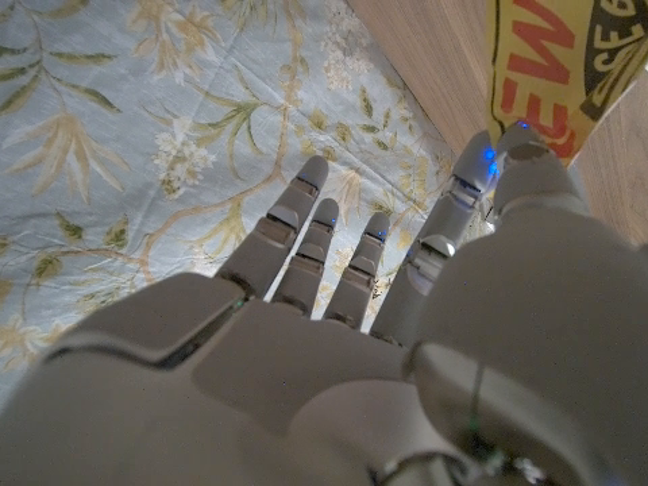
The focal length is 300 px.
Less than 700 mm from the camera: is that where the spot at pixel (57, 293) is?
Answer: Yep
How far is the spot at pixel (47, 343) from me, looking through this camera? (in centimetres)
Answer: 46.4 cm
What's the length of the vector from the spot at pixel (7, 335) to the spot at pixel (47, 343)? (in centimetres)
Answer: 4.1 cm
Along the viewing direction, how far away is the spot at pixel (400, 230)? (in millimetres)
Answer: 617 mm
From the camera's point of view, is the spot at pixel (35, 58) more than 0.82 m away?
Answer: Nope
